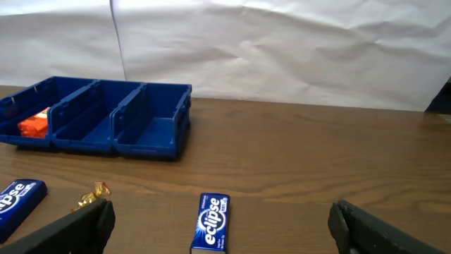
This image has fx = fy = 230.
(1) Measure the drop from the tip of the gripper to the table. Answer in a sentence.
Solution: To bring its tips level with the table, the hand must descend 17.2cm.
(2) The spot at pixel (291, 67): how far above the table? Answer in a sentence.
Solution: Relative to the table, the height of the spot at pixel (291, 67) is 9.7cm.
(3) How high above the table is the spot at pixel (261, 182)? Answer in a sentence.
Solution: Measured up from the table, the spot at pixel (261, 182) is at 0.0cm.
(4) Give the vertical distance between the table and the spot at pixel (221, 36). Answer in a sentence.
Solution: Measured up from the table, the spot at pixel (221, 36) is at 16.1cm.
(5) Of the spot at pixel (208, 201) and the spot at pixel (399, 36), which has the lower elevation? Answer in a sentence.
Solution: The one that's lower is the spot at pixel (208, 201).
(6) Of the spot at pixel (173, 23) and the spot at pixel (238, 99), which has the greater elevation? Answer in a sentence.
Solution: Of the spot at pixel (173, 23) and the spot at pixel (238, 99), the spot at pixel (173, 23) is higher.
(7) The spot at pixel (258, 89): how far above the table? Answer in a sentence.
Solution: The spot at pixel (258, 89) is 3.7cm above the table.
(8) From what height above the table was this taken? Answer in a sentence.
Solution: The lens's height over the table is 24.9cm.
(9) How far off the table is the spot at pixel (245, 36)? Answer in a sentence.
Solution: The spot at pixel (245, 36) is 16.4cm above the table.
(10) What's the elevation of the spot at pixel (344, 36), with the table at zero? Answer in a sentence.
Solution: Relative to the table, the height of the spot at pixel (344, 36) is 17.8cm.
